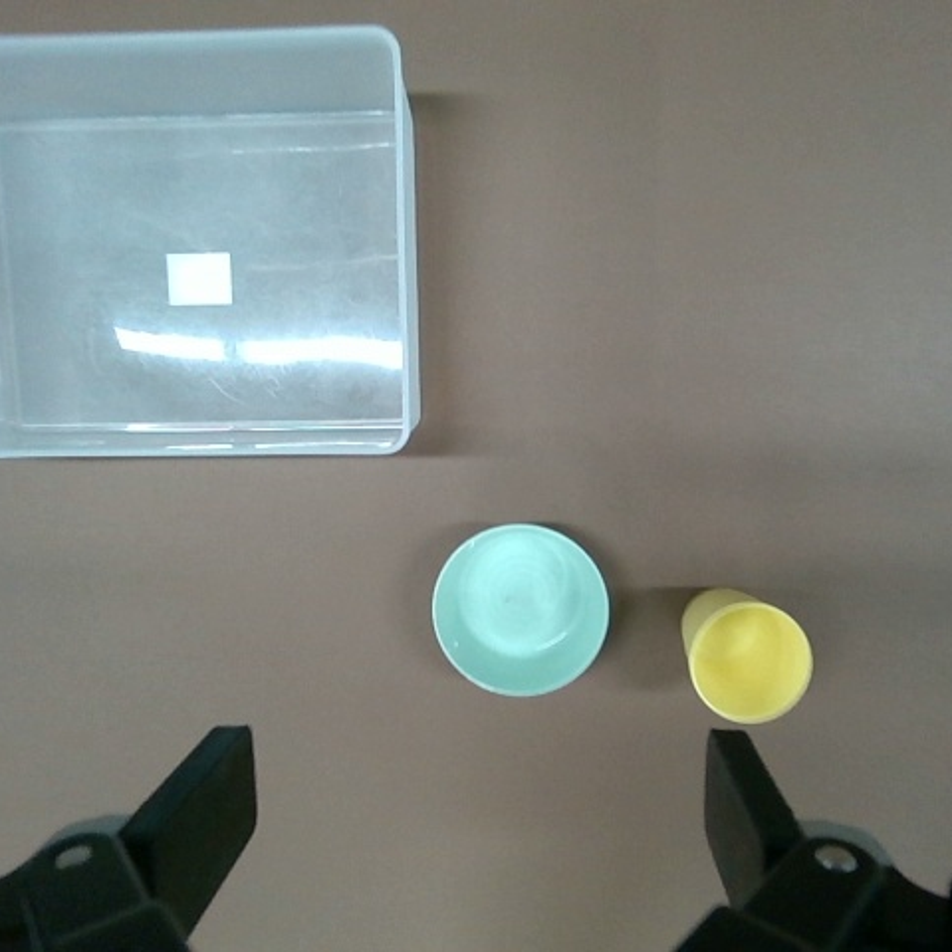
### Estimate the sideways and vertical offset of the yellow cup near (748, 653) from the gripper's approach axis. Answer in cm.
right by 16.9; down by 9.3

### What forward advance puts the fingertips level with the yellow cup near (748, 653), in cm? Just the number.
38.2

